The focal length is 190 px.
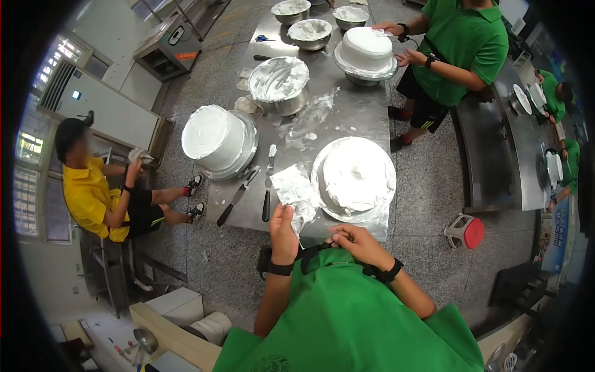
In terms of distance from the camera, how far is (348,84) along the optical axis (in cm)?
77.7

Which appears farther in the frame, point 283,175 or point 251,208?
point 251,208

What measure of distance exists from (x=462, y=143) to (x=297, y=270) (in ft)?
5.945

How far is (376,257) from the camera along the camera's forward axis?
379 millimetres

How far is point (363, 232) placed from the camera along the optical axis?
0.410m

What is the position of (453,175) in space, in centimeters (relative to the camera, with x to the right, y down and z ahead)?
(134.9, -12.0, 131.8)

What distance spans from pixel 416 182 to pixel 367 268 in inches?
49.27

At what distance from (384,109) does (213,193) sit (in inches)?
33.59

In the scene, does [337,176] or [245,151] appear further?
[245,151]

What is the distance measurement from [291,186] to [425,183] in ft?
4.638

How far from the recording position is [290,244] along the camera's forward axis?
0.424 m

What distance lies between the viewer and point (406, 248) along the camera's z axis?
134.4cm

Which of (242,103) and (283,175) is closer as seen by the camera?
(283,175)

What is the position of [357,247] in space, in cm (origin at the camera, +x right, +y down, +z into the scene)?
(12.1, 12.9, 39.8)

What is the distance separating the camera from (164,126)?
1621 mm

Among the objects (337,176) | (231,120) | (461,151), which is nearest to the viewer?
(337,176)

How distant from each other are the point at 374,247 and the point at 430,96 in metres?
0.887

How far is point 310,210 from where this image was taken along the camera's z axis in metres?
0.436

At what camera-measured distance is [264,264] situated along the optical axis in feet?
1.413

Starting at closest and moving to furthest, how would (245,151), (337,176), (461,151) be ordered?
(337,176) < (245,151) < (461,151)

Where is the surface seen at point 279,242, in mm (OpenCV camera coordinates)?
(-54, 119, 414)

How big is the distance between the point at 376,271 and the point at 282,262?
0.227 meters

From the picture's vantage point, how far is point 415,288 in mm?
340
